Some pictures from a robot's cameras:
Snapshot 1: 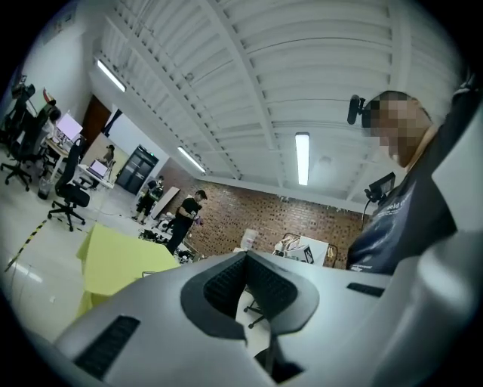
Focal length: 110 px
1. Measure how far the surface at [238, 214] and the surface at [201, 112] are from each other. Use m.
2.68 m.
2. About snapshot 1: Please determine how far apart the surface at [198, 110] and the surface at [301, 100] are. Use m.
1.95 m.
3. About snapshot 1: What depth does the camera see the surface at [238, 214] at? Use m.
3.18 m.
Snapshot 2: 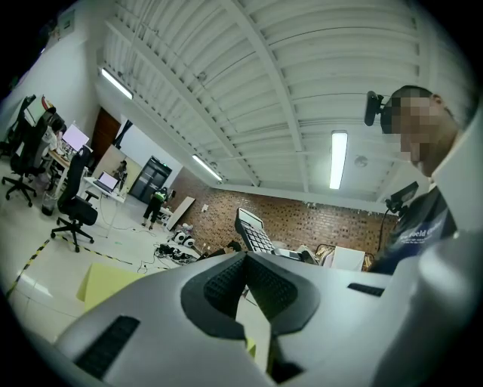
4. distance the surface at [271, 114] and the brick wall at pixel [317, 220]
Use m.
2.28 m.
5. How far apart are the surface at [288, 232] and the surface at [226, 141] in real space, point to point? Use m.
2.48 m.
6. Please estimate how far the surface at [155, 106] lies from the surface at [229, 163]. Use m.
2.63 m.
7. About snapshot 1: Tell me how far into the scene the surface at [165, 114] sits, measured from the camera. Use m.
2.34 m.
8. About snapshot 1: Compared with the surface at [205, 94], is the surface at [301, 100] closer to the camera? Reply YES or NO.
YES.
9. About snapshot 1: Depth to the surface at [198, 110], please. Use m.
1.97 m.
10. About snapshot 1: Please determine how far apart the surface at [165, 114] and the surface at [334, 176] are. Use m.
4.44 m.
